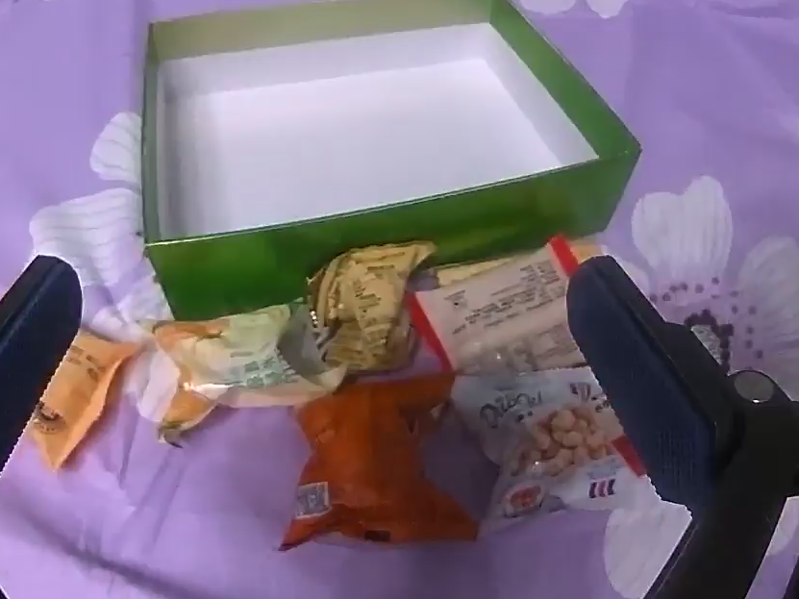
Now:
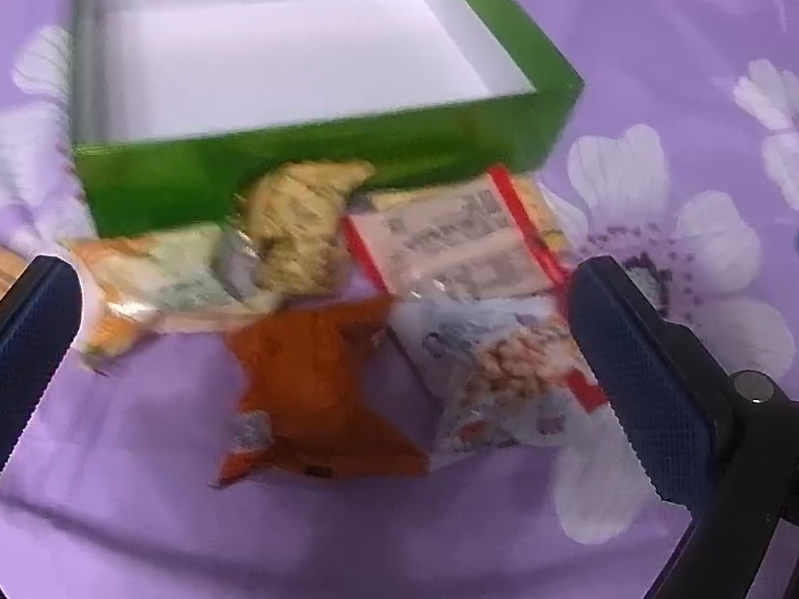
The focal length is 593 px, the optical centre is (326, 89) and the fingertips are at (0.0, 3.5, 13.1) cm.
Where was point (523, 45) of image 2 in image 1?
[583, 111]
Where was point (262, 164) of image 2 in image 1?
[330, 250]
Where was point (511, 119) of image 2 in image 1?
[571, 188]
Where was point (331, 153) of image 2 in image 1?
[395, 235]
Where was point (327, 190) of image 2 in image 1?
[389, 272]
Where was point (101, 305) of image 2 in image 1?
[175, 383]
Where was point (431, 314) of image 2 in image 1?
[489, 386]
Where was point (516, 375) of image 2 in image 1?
[566, 444]
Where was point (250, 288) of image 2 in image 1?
[318, 366]
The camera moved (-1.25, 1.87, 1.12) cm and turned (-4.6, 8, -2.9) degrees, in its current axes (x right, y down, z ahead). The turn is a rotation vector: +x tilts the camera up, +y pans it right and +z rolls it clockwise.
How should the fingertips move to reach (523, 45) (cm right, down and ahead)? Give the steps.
Match in image 1: (583, 111)
Lens distortion: too large to triangulate
Depth ≈ 36.0 cm
Right of the camera ≈ 12.5 cm
Down from the camera ≈ -2.7 cm
From the fingertips = (right, down, depth) - fingertips = (12.5, -2.7, 36.0) - (0.0, 3.5, 13.1) = (12.5, -6.2, 22.9) cm
Is that point where the fingertips would close? no
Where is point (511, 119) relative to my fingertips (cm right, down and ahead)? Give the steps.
Match in image 1: (571, 188)
Lens distortion: too large to triangulate
Depth ≈ 30.6 cm
Right of the camera ≈ 9.9 cm
Down from the camera ≈ 1.6 cm
From the fingertips = (right, down, depth) - fingertips = (9.9, 1.6, 30.6) - (0.0, 3.5, 13.1) = (9.9, -1.9, 17.5) cm
Is that point where the fingertips would close? no
